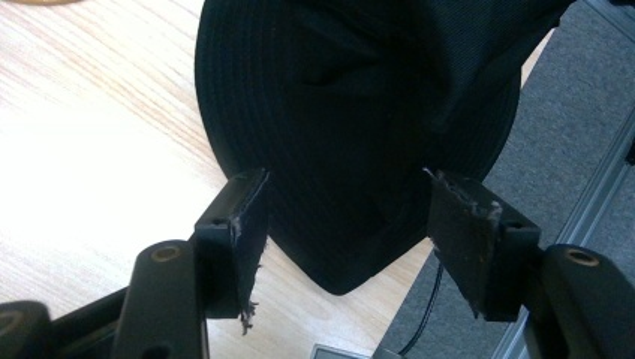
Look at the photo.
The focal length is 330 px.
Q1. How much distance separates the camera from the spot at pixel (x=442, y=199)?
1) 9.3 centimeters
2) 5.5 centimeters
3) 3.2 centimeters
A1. 1

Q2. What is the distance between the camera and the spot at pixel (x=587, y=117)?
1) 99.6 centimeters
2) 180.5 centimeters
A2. 1

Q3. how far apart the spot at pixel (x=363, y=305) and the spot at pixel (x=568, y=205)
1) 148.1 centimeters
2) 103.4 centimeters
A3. 2

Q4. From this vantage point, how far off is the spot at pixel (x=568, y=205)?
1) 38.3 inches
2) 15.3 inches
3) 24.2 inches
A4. 1

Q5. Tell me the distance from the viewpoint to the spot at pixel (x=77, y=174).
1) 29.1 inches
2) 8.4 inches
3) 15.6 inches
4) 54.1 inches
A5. 2

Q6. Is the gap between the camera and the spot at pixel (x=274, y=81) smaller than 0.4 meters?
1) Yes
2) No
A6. 1

